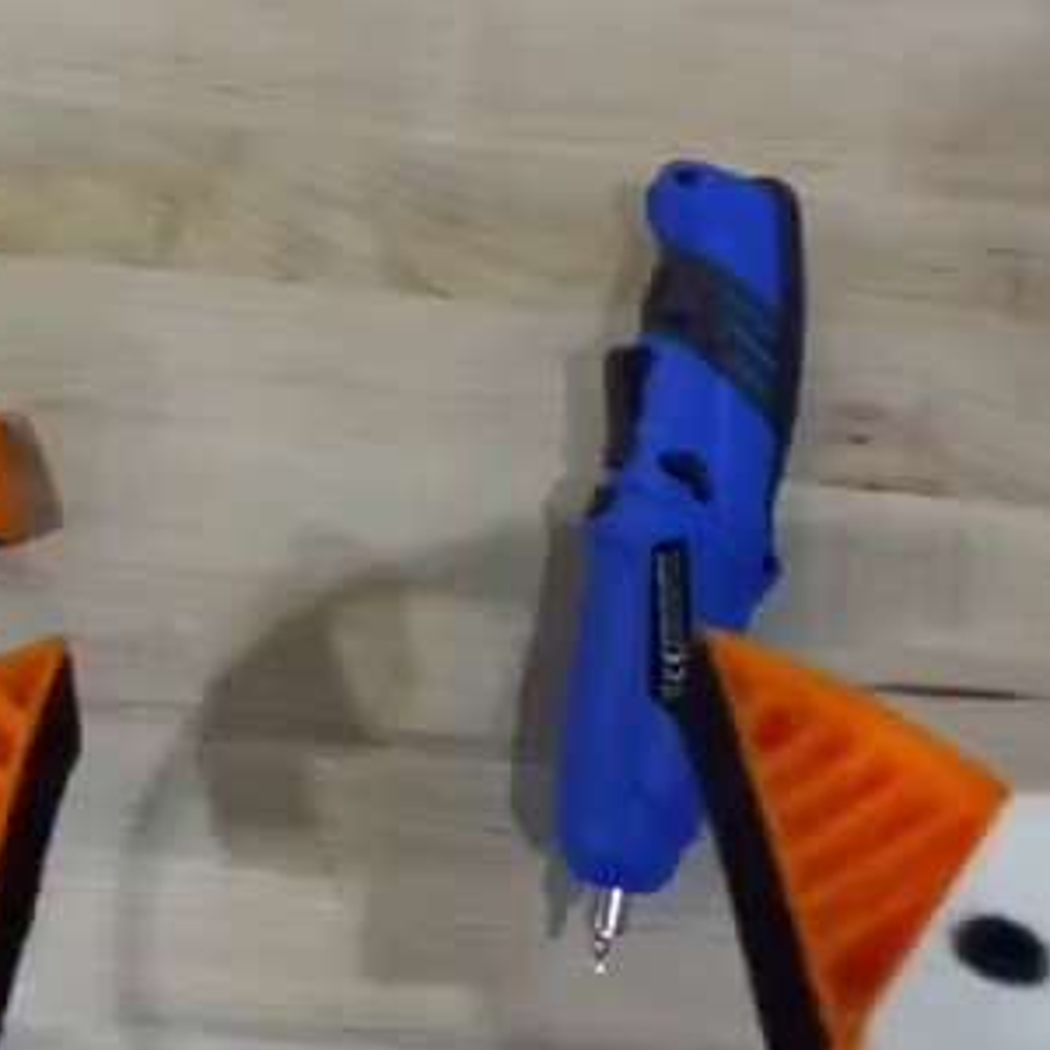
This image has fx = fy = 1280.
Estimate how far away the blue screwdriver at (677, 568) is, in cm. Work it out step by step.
Actual size: about 20.2 cm
Opposite edges: (635, 894), (729, 172)
Size in the image = sqrt((729 - 635)^2 + (894 - 172)^2) = 728 px
Depth = focal length * actual size / size in the image = 1280 * 20.2 / 728 = 35.5 cm
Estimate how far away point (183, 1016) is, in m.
0.384
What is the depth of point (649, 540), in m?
0.348
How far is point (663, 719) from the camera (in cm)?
34.2
